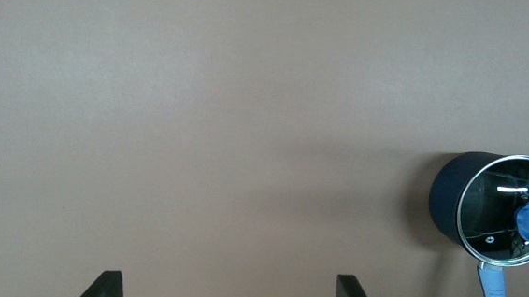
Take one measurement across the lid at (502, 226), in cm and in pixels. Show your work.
Actual span ≈ 16.4 cm
Edges: (502, 158), (502, 265)
Span in the image = 265 − 158 = 107 px
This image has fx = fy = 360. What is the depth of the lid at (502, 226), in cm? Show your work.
Distance = focal length × actual span ÷ span in the image = 360 × 16.4 ÷ 107 = 55.2 cm
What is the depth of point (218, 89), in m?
0.569
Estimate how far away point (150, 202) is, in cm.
58.8
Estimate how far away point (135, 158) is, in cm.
57.6
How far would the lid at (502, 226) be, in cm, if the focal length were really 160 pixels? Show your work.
Distance = focal length × actual span ÷ span in the image = 160 × 16.4 ÷ 107 = 24.5 cm
